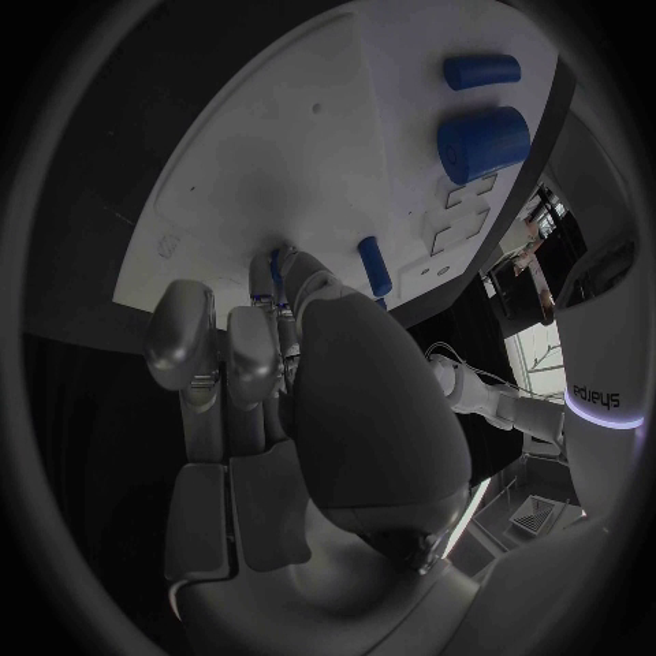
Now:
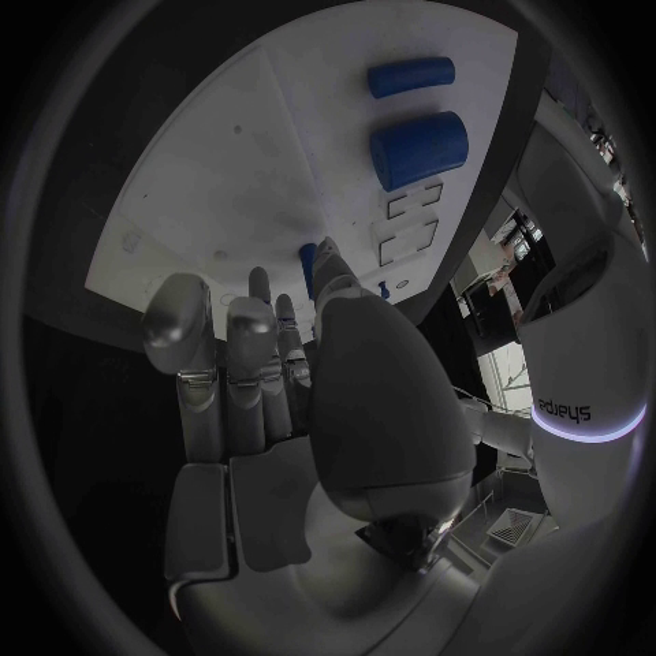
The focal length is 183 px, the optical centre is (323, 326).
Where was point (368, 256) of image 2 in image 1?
[417, 245]
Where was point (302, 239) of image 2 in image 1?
[364, 232]
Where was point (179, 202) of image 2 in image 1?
[231, 194]
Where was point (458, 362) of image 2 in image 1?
[485, 345]
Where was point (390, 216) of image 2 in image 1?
[447, 206]
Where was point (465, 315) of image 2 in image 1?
[491, 295]
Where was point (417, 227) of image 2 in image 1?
[470, 216]
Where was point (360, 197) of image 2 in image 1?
[419, 186]
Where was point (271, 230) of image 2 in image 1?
[334, 223]
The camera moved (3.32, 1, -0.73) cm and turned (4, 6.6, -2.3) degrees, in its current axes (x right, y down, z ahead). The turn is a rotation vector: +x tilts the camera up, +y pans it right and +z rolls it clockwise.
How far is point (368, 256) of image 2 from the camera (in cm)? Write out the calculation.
Same point in image 1: (417, 245)
Lens distortion: too large to triangulate
Estimated depth ≈ 20.5 cm
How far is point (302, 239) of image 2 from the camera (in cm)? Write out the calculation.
Same point in image 1: (364, 232)
Lens distortion: too large to triangulate
Estimated depth ≈ 14.0 cm
